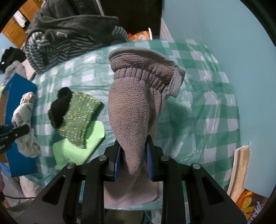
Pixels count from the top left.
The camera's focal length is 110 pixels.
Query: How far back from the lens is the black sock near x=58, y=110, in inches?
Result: approx. 7.3 inches
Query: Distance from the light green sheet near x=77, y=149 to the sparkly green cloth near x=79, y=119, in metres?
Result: approx. 0.065 metres
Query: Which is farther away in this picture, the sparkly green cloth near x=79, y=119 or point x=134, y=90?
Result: the sparkly green cloth near x=79, y=119
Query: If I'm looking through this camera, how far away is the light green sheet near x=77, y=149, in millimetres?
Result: approx. 189 millimetres
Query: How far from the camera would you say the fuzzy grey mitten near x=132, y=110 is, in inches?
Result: approx. 3.7 inches
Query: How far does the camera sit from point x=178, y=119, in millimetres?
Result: approx. 183 millimetres
